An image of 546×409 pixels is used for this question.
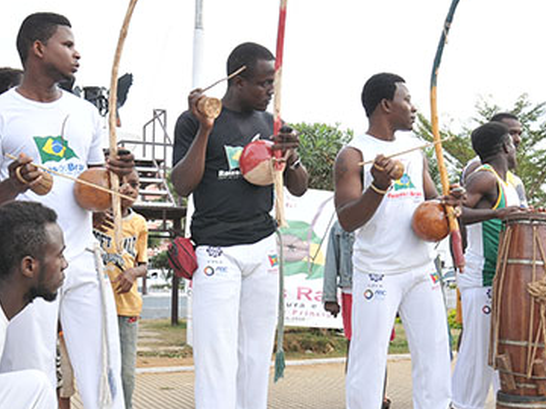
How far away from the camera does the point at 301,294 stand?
13099 mm

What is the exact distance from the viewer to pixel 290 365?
9.93 metres

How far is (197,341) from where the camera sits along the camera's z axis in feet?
14.0

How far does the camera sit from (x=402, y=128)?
198 inches

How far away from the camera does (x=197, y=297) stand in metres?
4.30

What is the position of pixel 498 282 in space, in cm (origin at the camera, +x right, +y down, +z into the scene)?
(147, 51, 530)

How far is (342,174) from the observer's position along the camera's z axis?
487cm

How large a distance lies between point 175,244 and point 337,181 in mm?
1149

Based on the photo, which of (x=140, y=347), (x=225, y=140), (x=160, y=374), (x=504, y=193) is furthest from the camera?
(x=140, y=347)

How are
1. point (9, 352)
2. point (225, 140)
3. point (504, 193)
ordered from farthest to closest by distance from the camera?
point (504, 193) > point (225, 140) > point (9, 352)

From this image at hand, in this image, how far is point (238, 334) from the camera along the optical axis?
14.8 feet

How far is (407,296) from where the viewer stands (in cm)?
493

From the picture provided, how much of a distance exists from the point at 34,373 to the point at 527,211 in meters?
3.34

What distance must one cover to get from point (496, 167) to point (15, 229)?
13.6 ft

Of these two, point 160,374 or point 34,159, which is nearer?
point 34,159

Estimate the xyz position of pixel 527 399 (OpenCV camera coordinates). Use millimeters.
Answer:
(1574, 1208, 5010)

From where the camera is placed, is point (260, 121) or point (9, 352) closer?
point (9, 352)

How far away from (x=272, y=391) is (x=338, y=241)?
172 centimetres

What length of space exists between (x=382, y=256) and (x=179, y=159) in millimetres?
1370

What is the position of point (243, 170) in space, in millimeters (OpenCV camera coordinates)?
(-157, -179, 4309)

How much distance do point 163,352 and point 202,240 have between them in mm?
8076

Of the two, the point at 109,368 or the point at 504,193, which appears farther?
the point at 504,193

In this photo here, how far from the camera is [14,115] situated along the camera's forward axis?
392 centimetres
